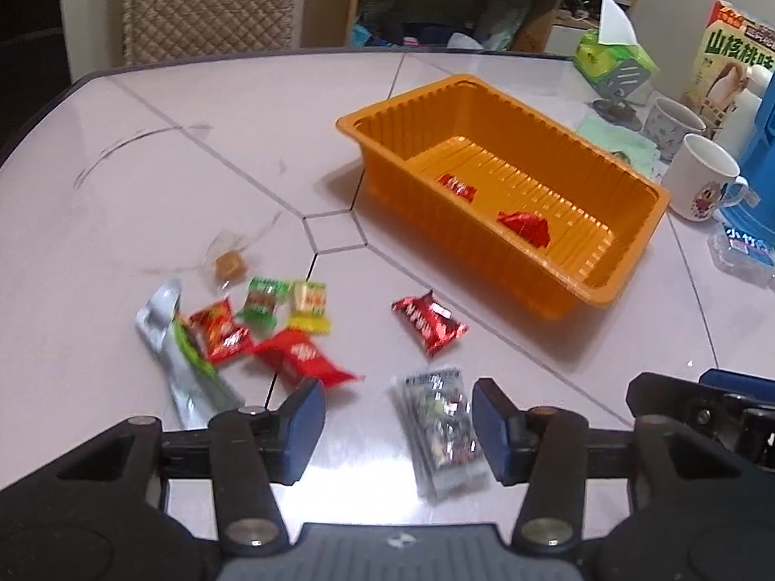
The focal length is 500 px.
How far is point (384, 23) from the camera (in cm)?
140.6
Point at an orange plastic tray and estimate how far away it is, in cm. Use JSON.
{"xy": [460, 126], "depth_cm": 56.4}
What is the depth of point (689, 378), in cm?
38.9
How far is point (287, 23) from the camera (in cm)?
115.0
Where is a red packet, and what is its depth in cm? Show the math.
Pixel: (287, 351)
Edges: (290, 385), (318, 350)
Apparent span = sqrt((318 - 290)^2 + (385 - 350)^2) = 45 px
True span: about 2.9 cm
Depth = focal length * true span / apparent span = 500 * 2.9 / 45 = 32.2 cm
